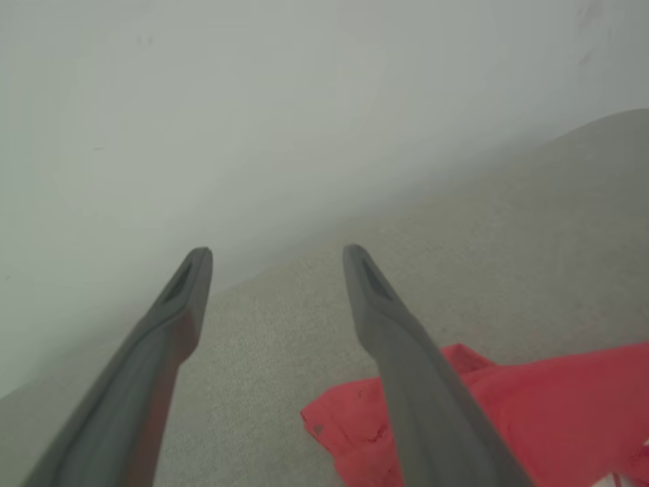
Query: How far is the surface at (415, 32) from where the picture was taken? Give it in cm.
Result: Close to 47.3 centimetres.
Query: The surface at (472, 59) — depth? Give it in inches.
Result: That's 21.2 inches.
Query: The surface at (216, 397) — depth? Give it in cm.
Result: Maybe 29.3 centimetres.
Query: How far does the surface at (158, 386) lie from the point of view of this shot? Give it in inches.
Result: Approximately 2.6 inches.
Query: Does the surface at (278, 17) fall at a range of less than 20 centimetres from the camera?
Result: No.
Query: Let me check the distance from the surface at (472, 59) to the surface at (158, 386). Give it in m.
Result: roughly 0.636 metres
